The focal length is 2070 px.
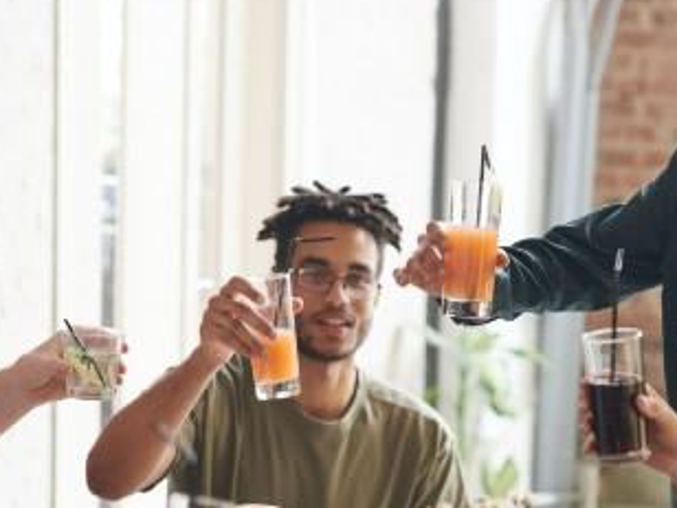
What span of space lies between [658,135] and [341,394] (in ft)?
11.0

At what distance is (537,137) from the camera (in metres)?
6.24

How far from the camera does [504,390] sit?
230 inches

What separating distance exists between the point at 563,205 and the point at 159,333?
6.08ft

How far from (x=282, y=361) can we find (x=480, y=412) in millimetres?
3159

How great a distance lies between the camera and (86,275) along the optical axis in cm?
425

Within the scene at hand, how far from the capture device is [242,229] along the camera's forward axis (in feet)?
16.6

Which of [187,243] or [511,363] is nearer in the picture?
[187,243]

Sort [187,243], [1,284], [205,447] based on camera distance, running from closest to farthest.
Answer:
[205,447]
[1,284]
[187,243]

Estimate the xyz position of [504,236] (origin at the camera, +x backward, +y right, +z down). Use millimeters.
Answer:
(-6055, 486, -52)

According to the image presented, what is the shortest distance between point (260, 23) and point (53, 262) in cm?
119

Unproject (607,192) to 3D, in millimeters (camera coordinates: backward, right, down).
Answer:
(-6544, 855, -196)

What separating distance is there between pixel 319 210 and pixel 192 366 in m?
0.48

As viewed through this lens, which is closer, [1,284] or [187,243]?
[1,284]

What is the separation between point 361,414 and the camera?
3278 mm

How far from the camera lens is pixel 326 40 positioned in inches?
208

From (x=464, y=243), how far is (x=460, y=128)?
298 centimetres

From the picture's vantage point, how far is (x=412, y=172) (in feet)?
18.6

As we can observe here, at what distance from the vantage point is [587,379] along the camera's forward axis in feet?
8.26

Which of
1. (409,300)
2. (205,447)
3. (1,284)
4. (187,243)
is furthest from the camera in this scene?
(409,300)

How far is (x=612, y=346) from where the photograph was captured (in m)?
2.49

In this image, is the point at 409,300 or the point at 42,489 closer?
the point at 42,489

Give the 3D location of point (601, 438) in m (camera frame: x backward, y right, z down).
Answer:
(-2.53, 0.32, 0.23)
